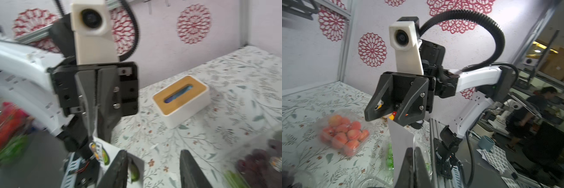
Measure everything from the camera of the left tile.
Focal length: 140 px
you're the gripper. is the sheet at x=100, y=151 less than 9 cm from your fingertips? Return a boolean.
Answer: true
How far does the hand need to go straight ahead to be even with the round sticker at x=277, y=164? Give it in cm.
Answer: approx. 9.5 cm
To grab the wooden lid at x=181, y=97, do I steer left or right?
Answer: right
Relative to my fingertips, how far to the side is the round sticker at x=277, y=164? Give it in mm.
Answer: 207 mm to the right
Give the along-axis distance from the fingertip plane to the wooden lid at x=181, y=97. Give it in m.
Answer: approx. 0.343 m
